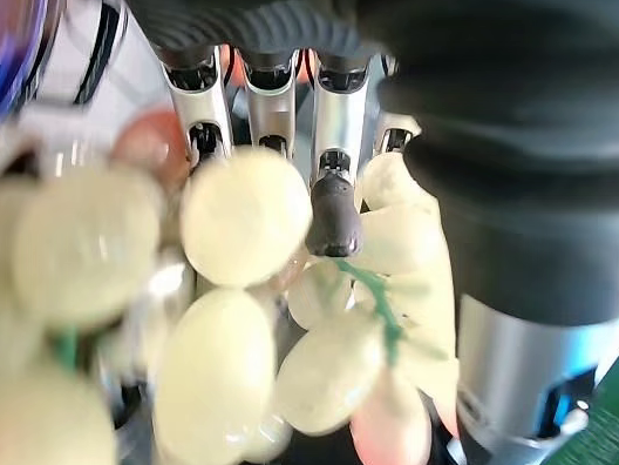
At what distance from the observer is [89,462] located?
6.9 cm

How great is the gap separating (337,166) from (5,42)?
1.313ft

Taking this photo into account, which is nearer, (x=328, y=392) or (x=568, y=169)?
(x=568, y=169)

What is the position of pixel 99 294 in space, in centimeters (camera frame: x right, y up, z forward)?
(-5.6, -1.6, 9.7)

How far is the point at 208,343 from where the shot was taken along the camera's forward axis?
89 mm

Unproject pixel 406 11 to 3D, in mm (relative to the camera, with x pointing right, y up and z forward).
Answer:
(11, 26, 44)

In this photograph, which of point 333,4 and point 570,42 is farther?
point 333,4

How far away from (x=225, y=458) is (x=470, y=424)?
0.054 metres

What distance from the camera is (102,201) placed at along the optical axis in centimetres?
9.0

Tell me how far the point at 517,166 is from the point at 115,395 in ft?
0.356

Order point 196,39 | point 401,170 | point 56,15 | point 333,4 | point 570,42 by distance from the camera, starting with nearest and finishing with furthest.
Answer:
point 570,42, point 333,4, point 196,39, point 401,170, point 56,15

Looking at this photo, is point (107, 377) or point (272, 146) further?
point (272, 146)

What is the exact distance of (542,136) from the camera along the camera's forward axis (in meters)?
0.038

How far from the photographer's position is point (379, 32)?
2.02 inches

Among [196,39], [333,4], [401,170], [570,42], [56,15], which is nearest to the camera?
[570,42]

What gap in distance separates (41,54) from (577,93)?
1.564 ft

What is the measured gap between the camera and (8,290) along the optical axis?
0.087 metres

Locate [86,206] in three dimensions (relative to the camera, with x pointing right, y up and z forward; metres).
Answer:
(-0.055, 0.006, 0.090)

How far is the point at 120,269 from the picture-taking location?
0.098m

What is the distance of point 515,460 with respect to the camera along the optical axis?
0.064 meters

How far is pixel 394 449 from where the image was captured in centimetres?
11.7

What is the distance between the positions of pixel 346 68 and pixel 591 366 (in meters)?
0.103
